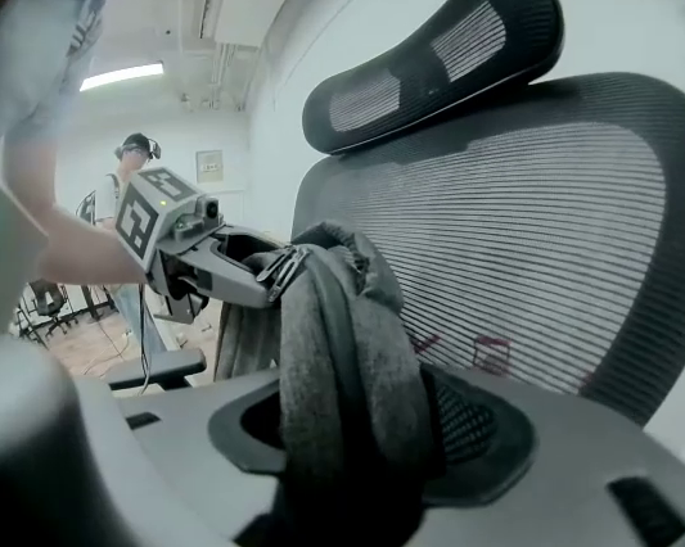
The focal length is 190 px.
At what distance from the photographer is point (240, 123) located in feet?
8.944

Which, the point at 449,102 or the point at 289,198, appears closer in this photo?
the point at 449,102

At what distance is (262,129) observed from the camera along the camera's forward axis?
77.05 inches

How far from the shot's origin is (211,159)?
2.675 metres

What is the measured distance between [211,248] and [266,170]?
2.295 meters

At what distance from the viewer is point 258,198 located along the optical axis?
2.588 m

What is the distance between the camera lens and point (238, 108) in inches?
101.46

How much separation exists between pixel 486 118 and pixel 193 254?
269 mm

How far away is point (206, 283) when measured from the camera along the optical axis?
5.85 inches

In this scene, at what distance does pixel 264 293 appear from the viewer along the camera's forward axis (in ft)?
0.502

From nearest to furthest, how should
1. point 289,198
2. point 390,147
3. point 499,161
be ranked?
point 499,161
point 390,147
point 289,198

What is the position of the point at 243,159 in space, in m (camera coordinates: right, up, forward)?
(-1.752, 1.938, 2.951)

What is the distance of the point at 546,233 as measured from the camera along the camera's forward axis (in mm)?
82

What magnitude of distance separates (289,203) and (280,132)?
0.663 m

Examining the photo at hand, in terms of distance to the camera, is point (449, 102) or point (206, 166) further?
point (206, 166)

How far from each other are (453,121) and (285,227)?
1.776m

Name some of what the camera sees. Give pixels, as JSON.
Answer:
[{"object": "person", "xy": [136, 157]}, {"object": "bunched fabric", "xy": [342, 355]}]

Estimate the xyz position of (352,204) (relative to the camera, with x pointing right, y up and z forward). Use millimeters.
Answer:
(13, 97, 264)
